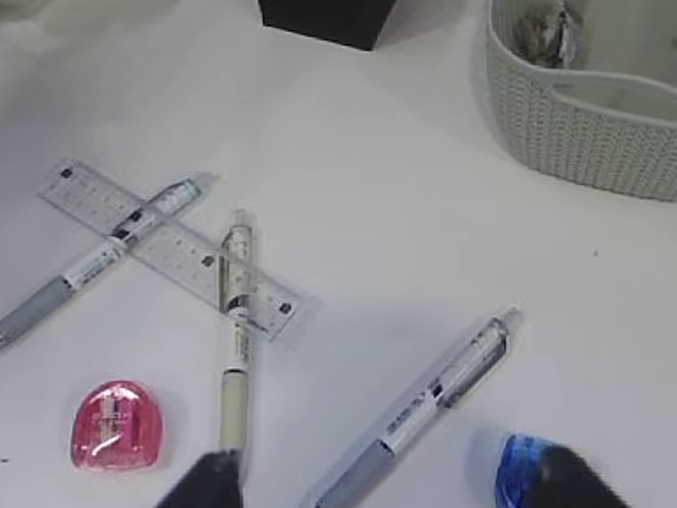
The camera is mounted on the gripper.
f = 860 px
Would the pen at (466, 369) remain out ahead of the end effector after it moves 50cm forward? True or false? -> False.
sideways move needed to align with the pen at (466, 369), in centimetres? -> right by 4.7
